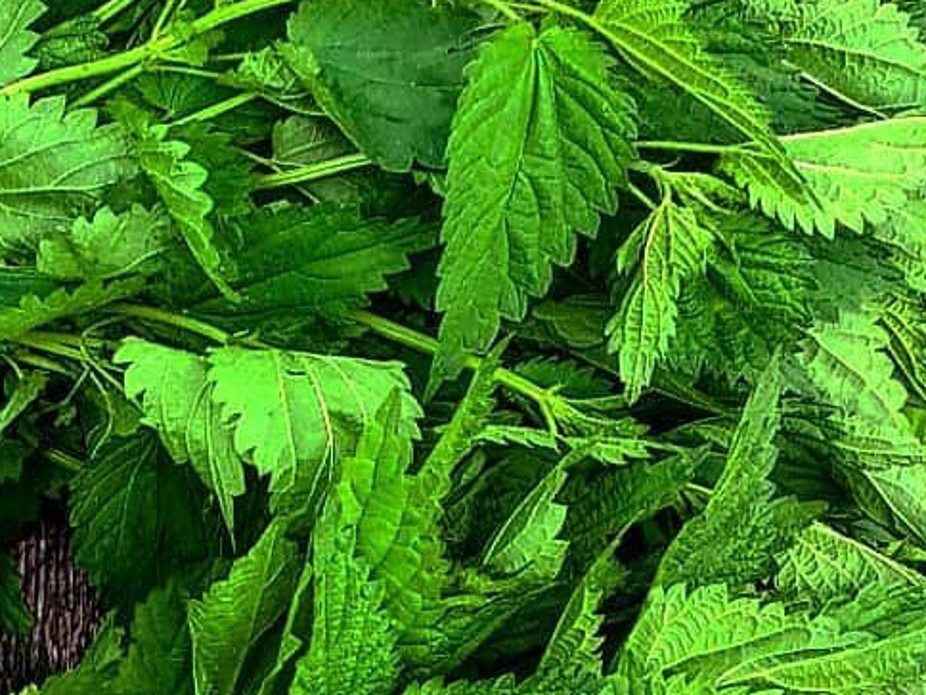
the green nettle leaf at (525, 173) depth (inches): 28.4
measured depth of the bundled herb stalk at (429, 6) (inches): 29.8
direct distance the bundled herb stalk at (429, 6)–the spot at pixel (312, 54) (inches): 1.4
the spot at pixel (435, 680) distance from viewpoint (inches): 29.5
the spot at pixel (312, 54) depth value (inches): 29.6
the spot at pixel (88, 133) camera depth (inches): 29.7
